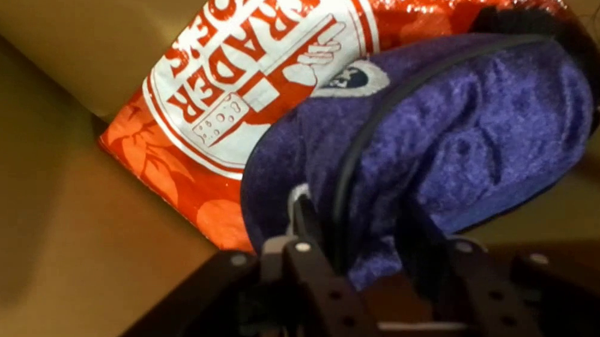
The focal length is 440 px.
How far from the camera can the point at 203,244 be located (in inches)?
13.67

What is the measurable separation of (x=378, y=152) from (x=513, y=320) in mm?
81

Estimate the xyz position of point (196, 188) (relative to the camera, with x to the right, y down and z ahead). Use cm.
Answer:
(-7.7, 1.5, 32.3)

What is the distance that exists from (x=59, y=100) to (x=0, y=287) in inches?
6.37

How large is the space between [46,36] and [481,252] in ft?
1.05

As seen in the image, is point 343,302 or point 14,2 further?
point 14,2

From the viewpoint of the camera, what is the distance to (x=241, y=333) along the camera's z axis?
0.384 ft

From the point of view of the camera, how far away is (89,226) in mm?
282

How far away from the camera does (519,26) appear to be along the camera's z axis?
0.24m

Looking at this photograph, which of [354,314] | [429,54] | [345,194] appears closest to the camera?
[354,314]

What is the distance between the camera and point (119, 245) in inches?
11.42

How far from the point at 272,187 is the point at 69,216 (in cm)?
15.6

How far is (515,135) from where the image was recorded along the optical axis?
0.582 feet

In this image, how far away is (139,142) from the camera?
32.0 cm

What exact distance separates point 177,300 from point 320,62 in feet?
0.67

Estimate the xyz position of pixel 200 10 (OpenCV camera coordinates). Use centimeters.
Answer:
(-6.3, -10.1, 28.2)

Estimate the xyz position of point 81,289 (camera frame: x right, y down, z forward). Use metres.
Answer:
(-0.129, 0.072, 0.252)

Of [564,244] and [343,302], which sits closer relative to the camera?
[343,302]

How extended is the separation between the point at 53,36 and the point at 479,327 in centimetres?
33.1

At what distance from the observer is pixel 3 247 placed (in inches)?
9.23

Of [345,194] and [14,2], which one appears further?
[14,2]

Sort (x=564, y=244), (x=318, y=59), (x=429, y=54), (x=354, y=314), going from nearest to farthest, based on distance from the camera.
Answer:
(x=354, y=314)
(x=429, y=54)
(x=564, y=244)
(x=318, y=59)

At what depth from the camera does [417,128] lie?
0.543 feet
